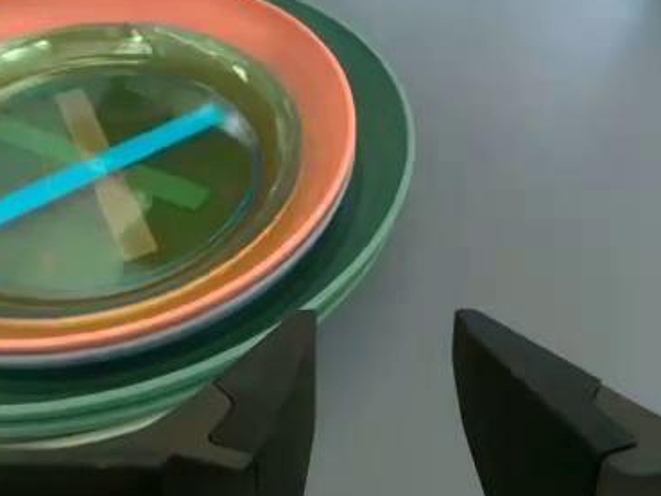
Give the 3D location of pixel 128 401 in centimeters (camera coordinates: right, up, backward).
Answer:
(-5.3, -4.0, -15.2)

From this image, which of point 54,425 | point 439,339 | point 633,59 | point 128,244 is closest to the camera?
point 54,425

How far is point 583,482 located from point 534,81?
34.5 cm

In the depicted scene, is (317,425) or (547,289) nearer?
(317,425)

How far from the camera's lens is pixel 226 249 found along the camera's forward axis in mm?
194

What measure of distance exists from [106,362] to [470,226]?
17.8cm

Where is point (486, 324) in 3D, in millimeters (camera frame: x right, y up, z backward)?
(26, -13, -99)

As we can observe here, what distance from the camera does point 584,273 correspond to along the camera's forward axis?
0.863ft

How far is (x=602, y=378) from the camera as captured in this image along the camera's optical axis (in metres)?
0.228

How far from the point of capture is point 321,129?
219 millimetres

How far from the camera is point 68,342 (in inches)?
5.81

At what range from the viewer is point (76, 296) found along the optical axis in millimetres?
184

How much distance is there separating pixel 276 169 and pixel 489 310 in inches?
4.19

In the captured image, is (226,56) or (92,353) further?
(226,56)

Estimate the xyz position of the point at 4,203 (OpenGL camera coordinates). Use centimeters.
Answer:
(-11.9, 1.6, -20.9)

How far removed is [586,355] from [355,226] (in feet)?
0.378

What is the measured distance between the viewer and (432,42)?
38.5cm

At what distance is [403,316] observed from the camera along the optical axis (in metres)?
0.238

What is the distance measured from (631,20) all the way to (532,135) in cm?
19.3

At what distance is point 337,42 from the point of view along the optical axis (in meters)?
0.262

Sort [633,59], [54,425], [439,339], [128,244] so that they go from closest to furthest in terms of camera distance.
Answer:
1. [54,425]
2. [128,244]
3. [439,339]
4. [633,59]

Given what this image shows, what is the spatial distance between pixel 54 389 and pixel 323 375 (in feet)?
0.314

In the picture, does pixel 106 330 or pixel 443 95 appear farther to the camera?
pixel 443 95
